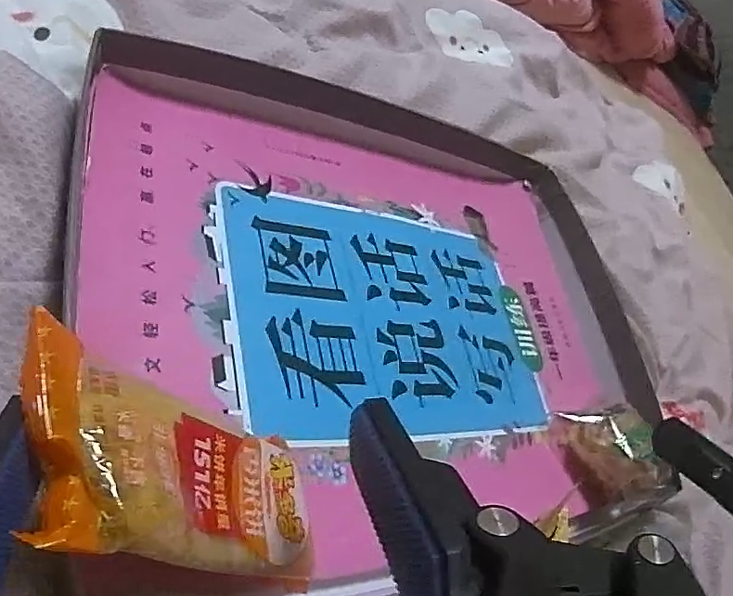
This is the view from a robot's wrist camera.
the orange snack packet located at (160, 468)–the shallow grey tray located at (568, 222) distance: 32.4 centimeters
the spot at pixel (78, 295) range from camera: 16.7 centimeters
the orange snack packet located at (160, 468) z distance from camera: 10.4 centimeters
the shallow grey tray located at (568, 222) depth value: 36.4 centimeters
closest to lens, the spot at pixel (323, 244) or the spot at pixel (159, 330): The spot at pixel (159, 330)
the spot at pixel (217, 303) depth estimate: 20.1 centimeters
true distance the spot at pixel (217, 303) to the spot at pixel (323, 244): 6.4 centimeters
